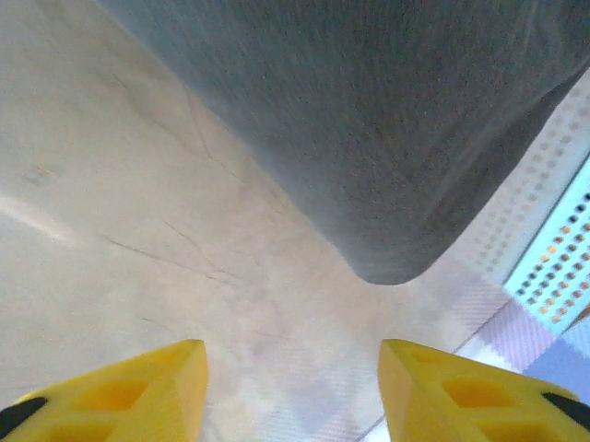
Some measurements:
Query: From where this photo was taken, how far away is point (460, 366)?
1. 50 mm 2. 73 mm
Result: 2.
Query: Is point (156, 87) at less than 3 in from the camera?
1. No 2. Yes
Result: 1.
